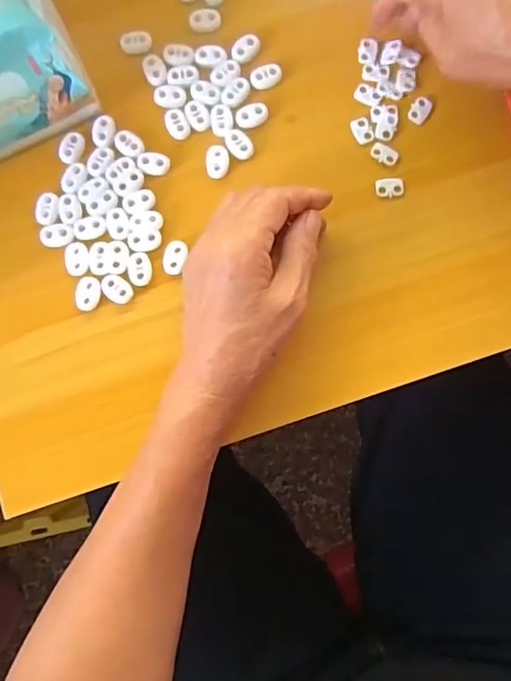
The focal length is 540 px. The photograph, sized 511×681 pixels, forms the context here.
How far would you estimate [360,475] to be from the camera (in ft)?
1.69

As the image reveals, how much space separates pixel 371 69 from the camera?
0.38m

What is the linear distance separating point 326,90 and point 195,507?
0.29m

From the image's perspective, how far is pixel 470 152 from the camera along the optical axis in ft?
1.20

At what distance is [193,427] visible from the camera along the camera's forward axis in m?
0.30

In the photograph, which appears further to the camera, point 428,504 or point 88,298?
point 428,504

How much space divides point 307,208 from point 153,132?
13.2 centimetres

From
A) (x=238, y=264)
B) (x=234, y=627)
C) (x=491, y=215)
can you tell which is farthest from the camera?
(x=234, y=627)

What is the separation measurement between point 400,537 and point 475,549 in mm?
62

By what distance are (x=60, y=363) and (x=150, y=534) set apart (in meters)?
0.13

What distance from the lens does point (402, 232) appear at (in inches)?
14.41

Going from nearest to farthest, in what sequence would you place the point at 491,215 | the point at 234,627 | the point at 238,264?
the point at 238,264 < the point at 491,215 < the point at 234,627

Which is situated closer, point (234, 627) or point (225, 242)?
point (225, 242)

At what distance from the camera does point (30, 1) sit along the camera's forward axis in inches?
12.81

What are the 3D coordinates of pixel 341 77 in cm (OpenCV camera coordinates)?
(6.0, -18.4, 38.0)

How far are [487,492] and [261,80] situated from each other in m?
0.38

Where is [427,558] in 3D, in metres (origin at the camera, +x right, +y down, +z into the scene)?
(0.147, 0.187, 0.467)

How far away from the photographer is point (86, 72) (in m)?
0.38

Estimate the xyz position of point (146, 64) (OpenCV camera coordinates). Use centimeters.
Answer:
(-7.7, -19.5, 38.4)

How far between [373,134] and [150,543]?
297 millimetres

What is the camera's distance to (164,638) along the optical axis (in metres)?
0.30

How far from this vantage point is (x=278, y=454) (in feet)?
2.82

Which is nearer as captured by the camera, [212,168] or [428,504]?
[212,168]
